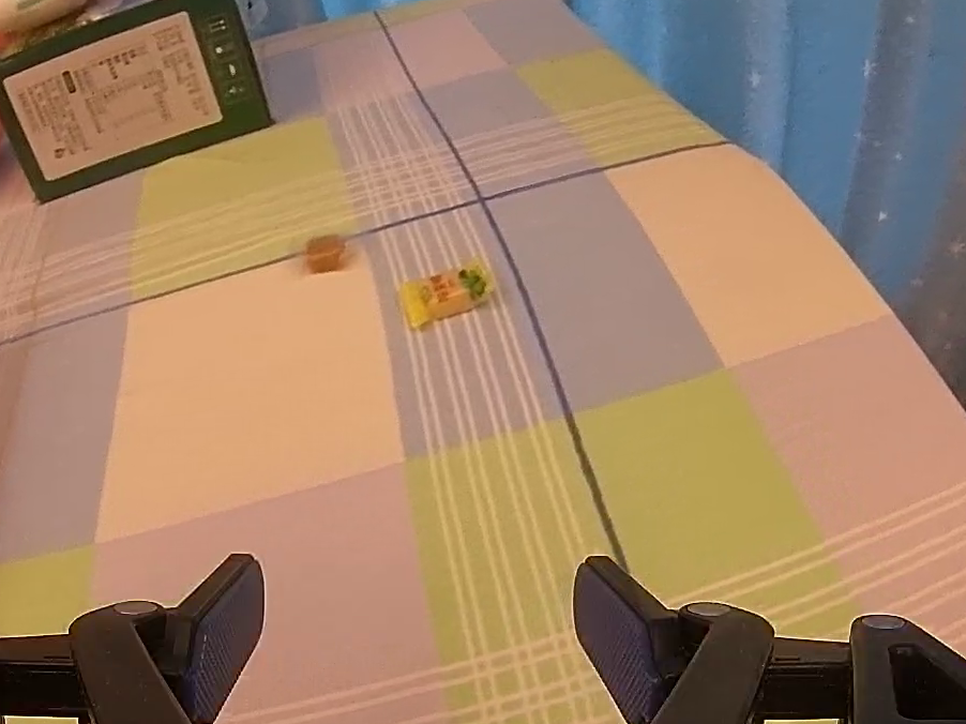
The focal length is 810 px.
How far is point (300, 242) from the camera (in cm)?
47.4
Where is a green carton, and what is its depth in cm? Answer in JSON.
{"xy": [132, 97], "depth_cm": 55.5}
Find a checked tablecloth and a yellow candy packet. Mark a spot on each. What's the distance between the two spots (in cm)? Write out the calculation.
Checked tablecloth: pixel (258, 411), depth ≈ 38.4 cm
Yellow candy packet: pixel (446, 300), depth ≈ 40.1 cm
Gap across the image ≈ 10.6 cm
Depth gap = 40.1 - 38.4 = 1.7 cm
Distance = √(gap across the image² + depth gap²) = √(10.6² + 1.7²) = 10.7 cm
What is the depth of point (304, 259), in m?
0.462
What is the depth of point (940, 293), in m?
1.043
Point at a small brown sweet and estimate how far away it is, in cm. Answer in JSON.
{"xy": [325, 254], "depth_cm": 45.0}
